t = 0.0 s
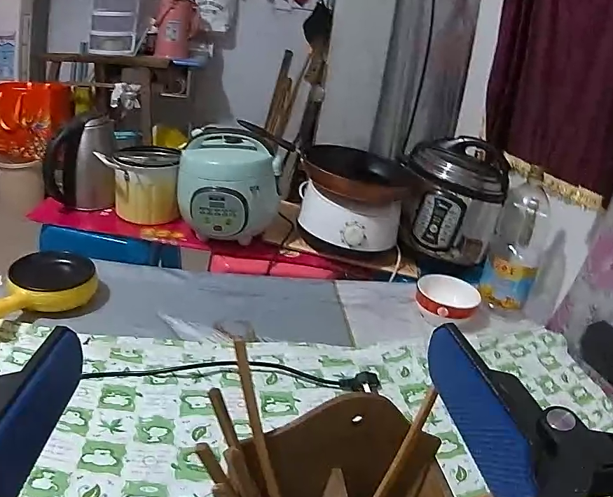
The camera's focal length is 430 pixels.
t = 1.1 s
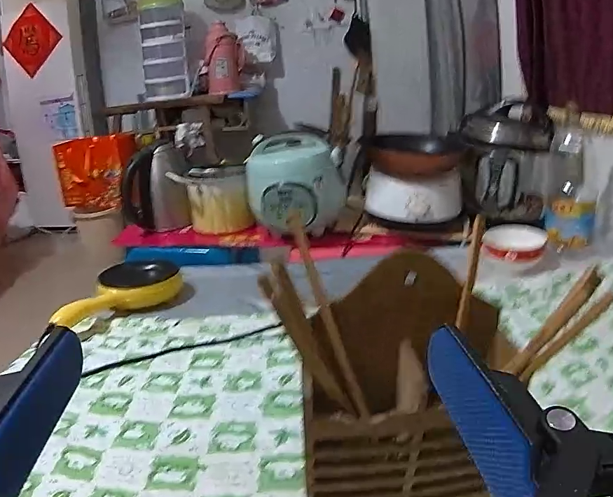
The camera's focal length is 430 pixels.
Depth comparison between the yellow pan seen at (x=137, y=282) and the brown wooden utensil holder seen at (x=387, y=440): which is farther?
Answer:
Between the yellow pan seen at (x=137, y=282) and the brown wooden utensil holder seen at (x=387, y=440), the one lying at greater depth is the yellow pan.
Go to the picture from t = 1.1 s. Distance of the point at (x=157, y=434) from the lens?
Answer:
From where the picture was taken, the point at (x=157, y=434) is about 37.0 centimeters away.
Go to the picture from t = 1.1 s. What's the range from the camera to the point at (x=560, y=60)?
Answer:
Looking through the camera, the point at (x=560, y=60) is about 85.3 centimeters away.
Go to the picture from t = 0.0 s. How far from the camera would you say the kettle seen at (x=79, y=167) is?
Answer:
By my estimate, the kettle seen at (x=79, y=167) is 86.1 centimeters from the camera.
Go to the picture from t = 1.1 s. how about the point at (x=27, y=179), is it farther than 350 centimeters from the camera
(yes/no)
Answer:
no
